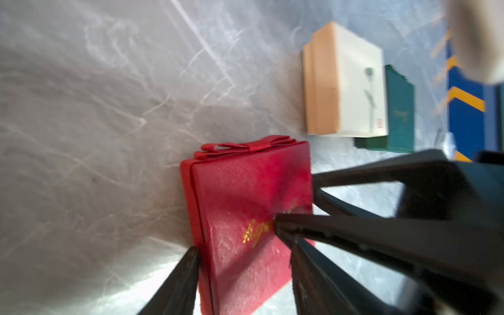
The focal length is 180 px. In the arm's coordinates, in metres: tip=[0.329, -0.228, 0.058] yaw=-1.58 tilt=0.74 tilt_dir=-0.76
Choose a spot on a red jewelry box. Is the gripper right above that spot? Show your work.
Red jewelry box: pixel (247, 182)
Where the gripper would land: (246, 253)
Offset right in the picture ≈ 0.000 m
Offset up in the picture ≈ 0.037 m
Picture right, in the arm's axes = (cos(yaw), sin(yaw)) = (cos(-1.58), sin(-1.58)) = (-0.009, -1.000)
Picture up, in the arm's axes = (-sin(yaw), cos(yaw)) = (1.000, -0.009)
Move = offset right * picture right + offset up * picture up = 0.000 * (-0.009, -1.000) + 0.037 * (1.000, -0.009) = (0.037, 0.000) m
Target = tip + move = (0.329, -0.228) + (0.037, 0.000) = (0.366, -0.228) m
Distance to move = sqrt(0.037^2 + 0.000^2) = 0.037 m
Lined up (within 0.02 m)? 0.037 >= 0.02, so no
